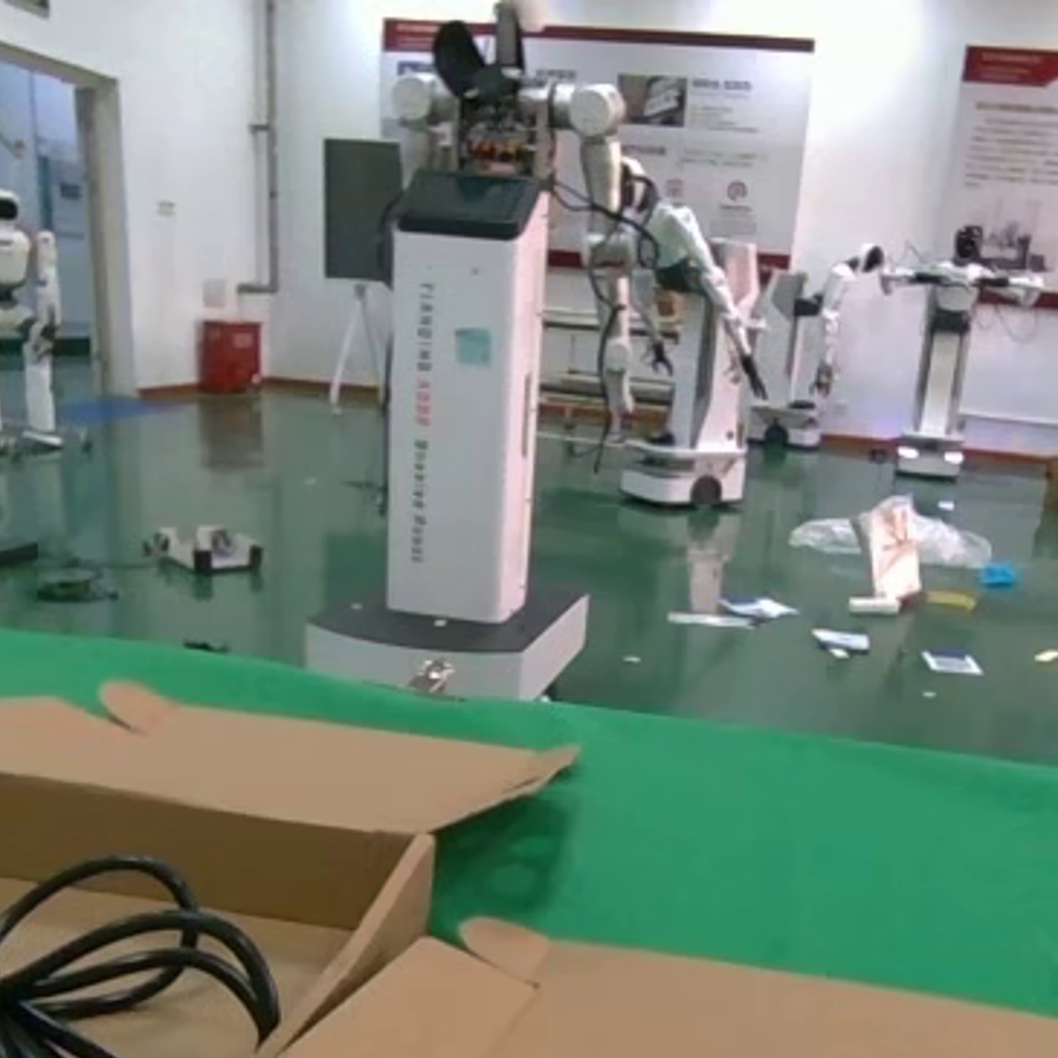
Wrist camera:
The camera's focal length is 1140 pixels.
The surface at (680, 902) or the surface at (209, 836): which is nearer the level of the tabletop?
The surface at (680, 902)
